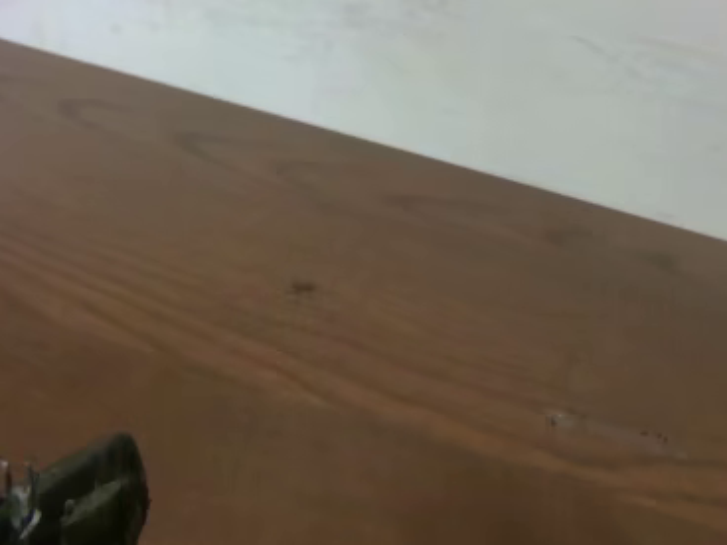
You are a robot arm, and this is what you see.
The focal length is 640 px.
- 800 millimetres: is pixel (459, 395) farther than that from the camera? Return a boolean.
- False
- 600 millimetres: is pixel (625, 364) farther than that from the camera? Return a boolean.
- False
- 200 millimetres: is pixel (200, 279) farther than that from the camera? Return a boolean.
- True
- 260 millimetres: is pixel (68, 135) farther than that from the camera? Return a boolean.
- True
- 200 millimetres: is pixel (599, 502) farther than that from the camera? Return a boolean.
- True
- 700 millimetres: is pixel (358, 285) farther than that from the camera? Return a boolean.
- False
